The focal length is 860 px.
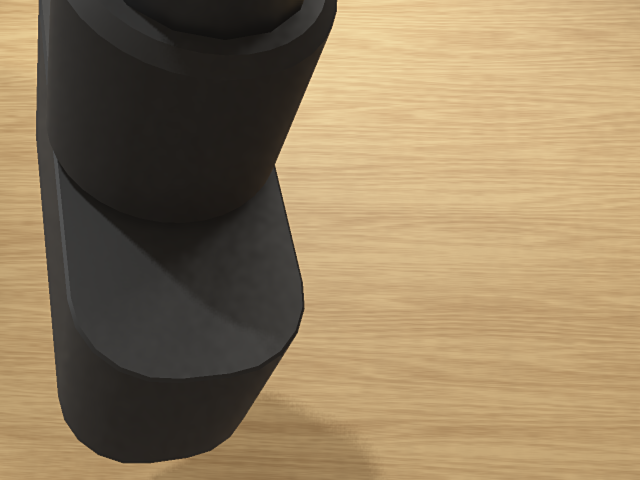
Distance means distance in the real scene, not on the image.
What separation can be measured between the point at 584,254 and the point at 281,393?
0.16 m

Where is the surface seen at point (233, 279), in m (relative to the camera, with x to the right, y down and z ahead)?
(-0.019, 0.009, 0.188)

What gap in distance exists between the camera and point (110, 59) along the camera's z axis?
149 mm

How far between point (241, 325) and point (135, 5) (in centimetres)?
7.0

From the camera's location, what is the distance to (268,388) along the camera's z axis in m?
0.41

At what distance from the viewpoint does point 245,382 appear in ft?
0.60

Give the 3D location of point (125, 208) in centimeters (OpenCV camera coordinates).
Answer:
(-4.2, -0.7, 18.4)

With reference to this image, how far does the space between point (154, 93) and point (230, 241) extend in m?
0.05

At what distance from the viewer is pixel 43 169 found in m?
0.23

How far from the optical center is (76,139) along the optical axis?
0.17m

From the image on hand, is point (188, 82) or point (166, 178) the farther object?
point (166, 178)

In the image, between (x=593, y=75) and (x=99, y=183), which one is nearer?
(x=99, y=183)

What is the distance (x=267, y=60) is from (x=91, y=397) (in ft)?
0.28

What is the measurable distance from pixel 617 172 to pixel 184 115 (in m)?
0.32

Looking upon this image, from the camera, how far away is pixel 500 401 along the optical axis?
39.9 centimetres

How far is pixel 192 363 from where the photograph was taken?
0.18 meters

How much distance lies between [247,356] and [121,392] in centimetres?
2.7

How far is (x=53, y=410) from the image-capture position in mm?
413

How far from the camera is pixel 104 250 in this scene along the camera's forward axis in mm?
183

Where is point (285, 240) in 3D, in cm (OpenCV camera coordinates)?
(-0.8, 0.0, 19.7)

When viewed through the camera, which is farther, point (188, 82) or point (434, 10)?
point (434, 10)

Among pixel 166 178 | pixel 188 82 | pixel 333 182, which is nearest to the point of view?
pixel 188 82

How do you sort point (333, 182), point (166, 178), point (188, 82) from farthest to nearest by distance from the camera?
point (333, 182)
point (166, 178)
point (188, 82)
